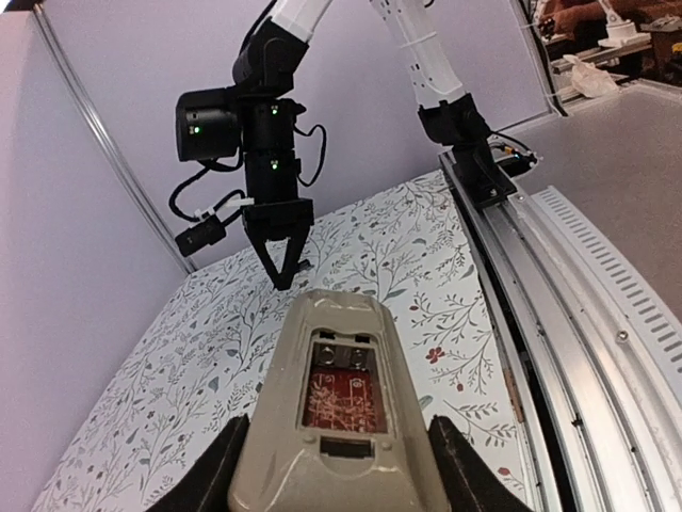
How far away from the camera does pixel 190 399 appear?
0.441 metres

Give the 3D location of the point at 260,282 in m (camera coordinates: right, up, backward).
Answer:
(-0.142, -0.057, -0.656)

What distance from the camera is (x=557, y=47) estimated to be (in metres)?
1.088

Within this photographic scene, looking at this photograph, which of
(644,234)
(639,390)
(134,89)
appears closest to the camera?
(639,390)

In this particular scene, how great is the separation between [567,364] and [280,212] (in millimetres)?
293

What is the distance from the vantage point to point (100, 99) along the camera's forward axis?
30.30 inches

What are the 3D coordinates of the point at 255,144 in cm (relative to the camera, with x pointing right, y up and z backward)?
(-8.5, 10.9, -35.6)

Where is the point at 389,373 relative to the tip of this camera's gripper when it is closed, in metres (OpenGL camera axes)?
(0.016, 0.013, -0.015)

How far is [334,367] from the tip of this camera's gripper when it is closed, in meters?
0.029

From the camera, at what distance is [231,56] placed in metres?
0.699

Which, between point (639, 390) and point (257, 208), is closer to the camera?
point (639, 390)

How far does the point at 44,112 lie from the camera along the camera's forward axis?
638 mm

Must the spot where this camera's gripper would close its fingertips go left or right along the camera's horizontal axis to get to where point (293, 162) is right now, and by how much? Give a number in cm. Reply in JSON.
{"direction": "left", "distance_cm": 4.7}

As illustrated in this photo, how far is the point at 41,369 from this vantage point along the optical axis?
1.611ft

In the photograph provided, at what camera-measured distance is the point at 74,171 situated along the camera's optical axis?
701 millimetres

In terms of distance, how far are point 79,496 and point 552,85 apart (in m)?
1.121

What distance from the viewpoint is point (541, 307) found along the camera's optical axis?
0.296 meters

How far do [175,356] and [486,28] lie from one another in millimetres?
869

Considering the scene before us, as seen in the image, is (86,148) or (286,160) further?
(86,148)

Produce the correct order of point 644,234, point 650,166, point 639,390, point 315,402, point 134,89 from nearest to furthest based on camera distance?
point 315,402, point 639,390, point 644,234, point 650,166, point 134,89

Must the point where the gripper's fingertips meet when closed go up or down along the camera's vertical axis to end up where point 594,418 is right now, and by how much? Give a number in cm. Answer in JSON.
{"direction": "down", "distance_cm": 6.3}

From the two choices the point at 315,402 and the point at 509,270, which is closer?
the point at 315,402

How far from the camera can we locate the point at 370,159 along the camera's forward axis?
78.6cm

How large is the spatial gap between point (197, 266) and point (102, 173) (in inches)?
14.68

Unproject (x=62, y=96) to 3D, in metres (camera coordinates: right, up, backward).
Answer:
(-0.719, 0.403, -0.702)

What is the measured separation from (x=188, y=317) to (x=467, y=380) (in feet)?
1.911

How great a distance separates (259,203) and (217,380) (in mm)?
250
